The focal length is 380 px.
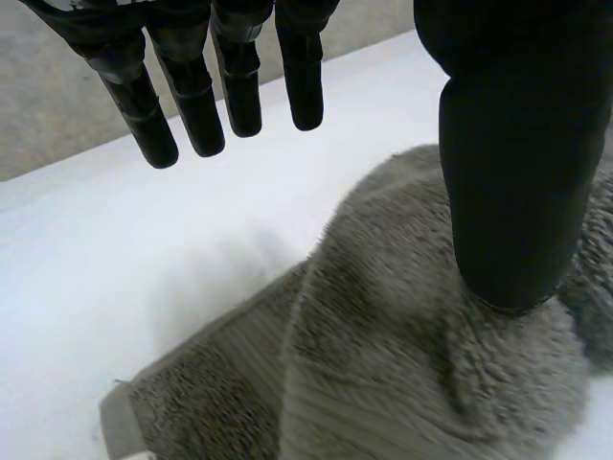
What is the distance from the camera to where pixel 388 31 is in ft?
2.64

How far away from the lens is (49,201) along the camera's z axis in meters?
0.47

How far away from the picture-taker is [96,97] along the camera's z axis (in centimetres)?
60.2

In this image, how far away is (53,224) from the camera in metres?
0.41

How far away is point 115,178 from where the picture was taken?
48.4 centimetres

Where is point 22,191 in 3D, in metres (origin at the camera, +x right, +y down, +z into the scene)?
(-0.407, -0.060, 0.532)

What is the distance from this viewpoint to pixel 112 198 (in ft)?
1.43

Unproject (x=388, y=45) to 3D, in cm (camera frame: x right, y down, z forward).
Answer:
(16.8, -38.9, 77.5)

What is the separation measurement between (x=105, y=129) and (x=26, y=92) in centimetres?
11.4

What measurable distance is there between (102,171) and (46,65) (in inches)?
7.87

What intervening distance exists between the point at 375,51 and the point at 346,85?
0.20m

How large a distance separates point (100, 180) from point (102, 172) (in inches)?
1.23

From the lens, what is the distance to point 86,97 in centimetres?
59.6

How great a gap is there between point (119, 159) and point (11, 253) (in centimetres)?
20.4

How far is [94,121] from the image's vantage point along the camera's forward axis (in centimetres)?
61.5

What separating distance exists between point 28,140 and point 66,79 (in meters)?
0.11

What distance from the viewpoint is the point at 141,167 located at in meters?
0.49

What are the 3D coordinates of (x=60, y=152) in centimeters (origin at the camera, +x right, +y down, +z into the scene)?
(-40.4, -13.2, 61.0)
